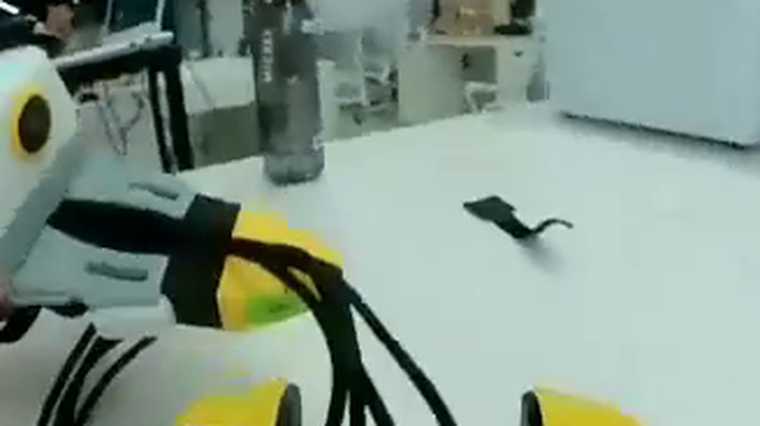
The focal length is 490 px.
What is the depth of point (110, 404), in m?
0.186
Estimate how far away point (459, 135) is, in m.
0.707
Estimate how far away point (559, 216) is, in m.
0.400
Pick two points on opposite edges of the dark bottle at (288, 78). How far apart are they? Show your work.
Actual span ~ 6.7 cm
Endpoints: (255, 82), (318, 76)
Span in the image = sqrt((318 - 255)**2 + (82 - 76)**2) = 63 px
